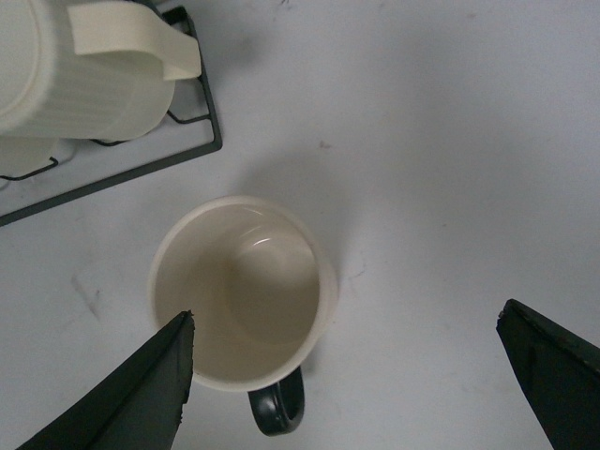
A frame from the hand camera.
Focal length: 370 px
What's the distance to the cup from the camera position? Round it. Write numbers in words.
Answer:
twenty-seven centimetres
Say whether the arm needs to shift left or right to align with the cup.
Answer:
left
